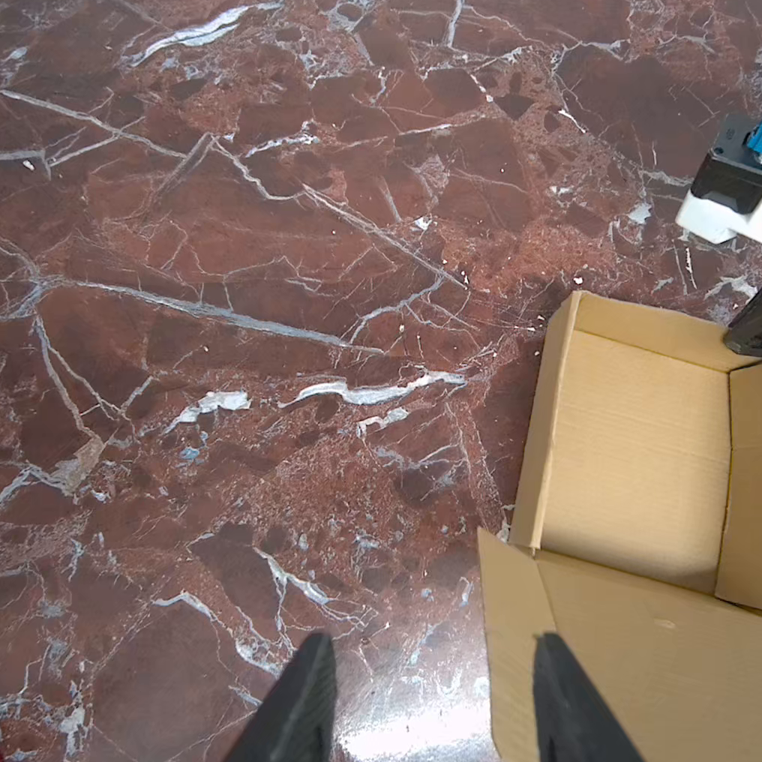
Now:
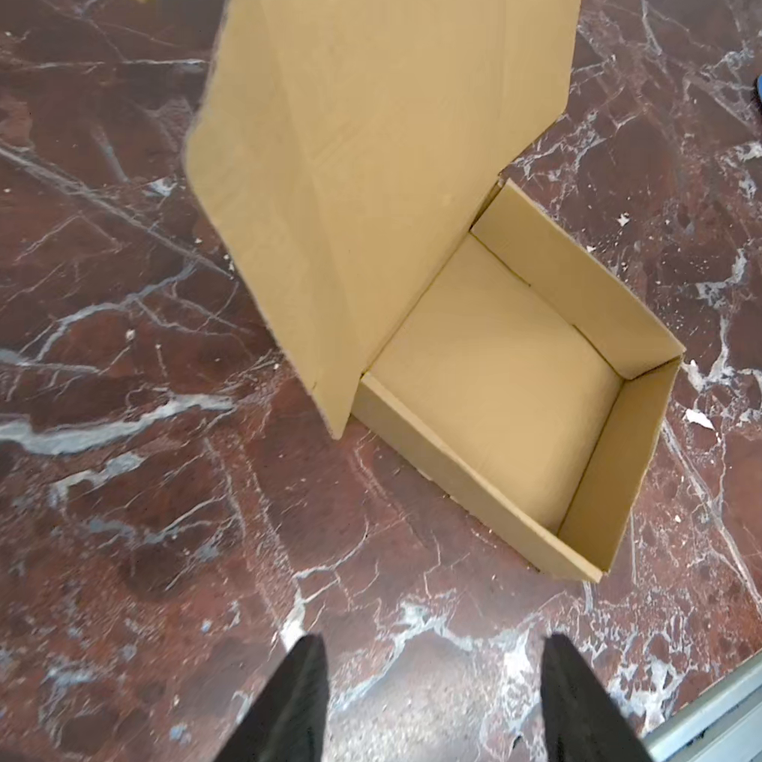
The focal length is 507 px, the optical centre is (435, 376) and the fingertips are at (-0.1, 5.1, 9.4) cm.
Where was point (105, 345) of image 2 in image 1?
[387, 335]
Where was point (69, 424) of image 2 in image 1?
[367, 386]
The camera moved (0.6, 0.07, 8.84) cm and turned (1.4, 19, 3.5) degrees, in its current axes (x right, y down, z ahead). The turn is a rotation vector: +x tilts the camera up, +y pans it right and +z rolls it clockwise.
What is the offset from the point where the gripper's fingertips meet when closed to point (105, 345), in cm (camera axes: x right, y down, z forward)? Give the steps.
In image 1: (387, 335)
Lens distortion: small
Corrected for the turn = (387, 335) rotated by (-1.4, -19, -3.5) degrees = (203, 353)
Parallax in x = 203 − 105 = 98 px
Pixels from centre = 203 − 435 = -232 px
Depth = (focal length × move right − pixels from centre × move ahead) / parallax = (507 × 0.6 − (-232) × 8.84) / 98 = (304.2 − (-2050.88)) / 98 = 2355.08 / 98 = 24.0 cm
Right of the camera = (x − centre x) × depth / focal length = (105 − 435) × 24.0 / 507 = -15.6 cm
Down from the camera = (y − centre y) × depth / focal length = (345 − 376) × 24.0 / 507 = -1.5 cm
Offset = (right, down, depth) − fingertips = (-15.6, -1.5, 24.0) − (-0.1, 5.1, 9.4) = (-15.5, -6.6, 14.6) cm
Between the fingers? no
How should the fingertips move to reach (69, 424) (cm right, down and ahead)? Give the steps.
In image 1: (367, 386)
Lens distortion: small
Corrected for the turn = (367, 386) rotated by (-1.4, -19, -3.5) degrees = (182, 410)
Parallax in x = 182 − 69 = 113 px
Pixels from centre = 182 − 435 = -253 px
Depth = (focal length × move right − pixels from centre × move ahead) / parallax = (507 × 0.6 − (-253) × 8.84) / 113 = (304.2 − (-2236.52)) / 113 = 2540.72 / 113 = 22.5 cm
Right of the camera = (x − centre x) × depth / focal length = (69 − 435) × 22.5 / 507 = -16.2 cm
Down from the camera = (y − centre y) × depth / focal length = (424 − 376) × 22.5 / 507 = 2.1 cm
Offset = (right, down, depth) − fingertips = (-16.2, 2.1, 22.5) − (-0.1, 5.1, 9.4) = (-16.1, -3.0, 13.1) cm
Between the fingers? no
